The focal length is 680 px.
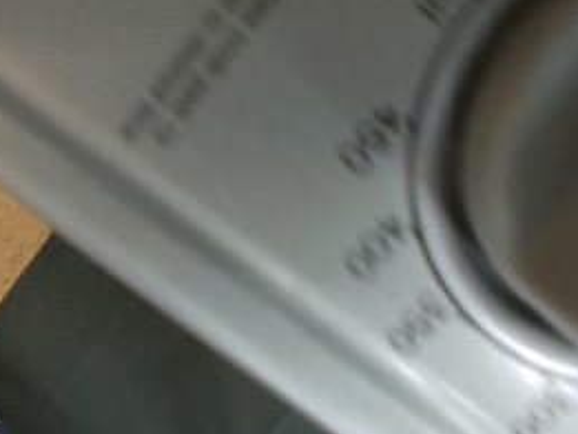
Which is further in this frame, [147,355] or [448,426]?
[147,355]

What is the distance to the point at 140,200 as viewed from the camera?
0.061m

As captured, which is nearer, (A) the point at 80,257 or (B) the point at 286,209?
(B) the point at 286,209

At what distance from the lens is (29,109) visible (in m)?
0.061

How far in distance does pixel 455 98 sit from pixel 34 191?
0.038m

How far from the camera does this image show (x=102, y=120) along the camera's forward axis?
60 millimetres

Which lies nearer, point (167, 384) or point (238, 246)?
point (238, 246)

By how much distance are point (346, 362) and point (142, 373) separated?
16.04 inches

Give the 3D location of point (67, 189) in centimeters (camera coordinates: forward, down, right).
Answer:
(6.1, -0.3, -2.0)

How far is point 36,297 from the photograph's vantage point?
1.494 feet

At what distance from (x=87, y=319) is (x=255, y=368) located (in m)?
0.413

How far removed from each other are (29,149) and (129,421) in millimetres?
427

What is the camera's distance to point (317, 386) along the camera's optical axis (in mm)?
63

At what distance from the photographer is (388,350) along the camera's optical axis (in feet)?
0.203

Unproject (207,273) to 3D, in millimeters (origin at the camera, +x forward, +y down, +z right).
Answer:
(62, 5, -7)

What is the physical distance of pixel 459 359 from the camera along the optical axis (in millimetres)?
62

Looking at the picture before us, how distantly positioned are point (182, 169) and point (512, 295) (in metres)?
0.031

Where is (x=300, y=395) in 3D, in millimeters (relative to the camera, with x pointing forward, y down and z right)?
(63, 17, 1)

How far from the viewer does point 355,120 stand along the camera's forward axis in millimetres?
58

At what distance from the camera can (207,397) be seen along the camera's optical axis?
438mm

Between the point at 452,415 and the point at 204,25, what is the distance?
0.136 ft
